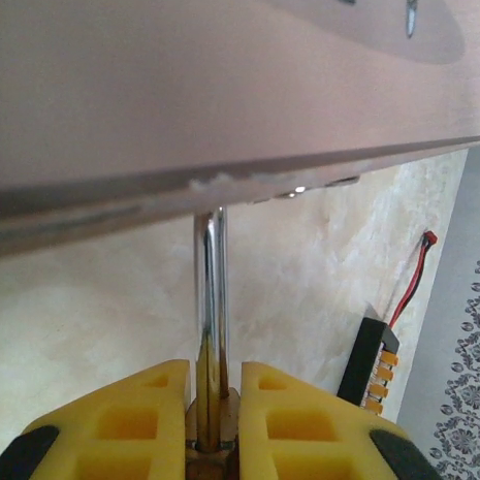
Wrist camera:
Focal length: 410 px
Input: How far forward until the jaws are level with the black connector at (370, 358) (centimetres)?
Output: 18.0
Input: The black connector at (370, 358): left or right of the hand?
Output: right
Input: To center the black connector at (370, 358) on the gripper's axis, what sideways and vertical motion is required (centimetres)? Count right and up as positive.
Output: 12.6, -15.9
